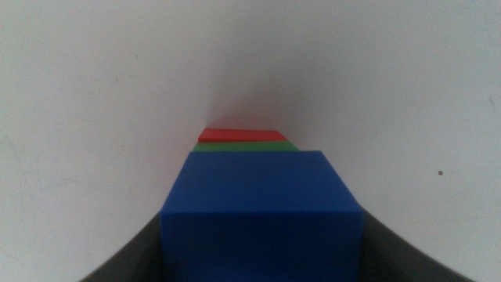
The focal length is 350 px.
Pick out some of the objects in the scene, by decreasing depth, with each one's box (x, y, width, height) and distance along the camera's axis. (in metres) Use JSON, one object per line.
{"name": "red block", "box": [198, 128, 89, 15], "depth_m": 0.241}
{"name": "green block", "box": [193, 141, 106, 11], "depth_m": 0.232}

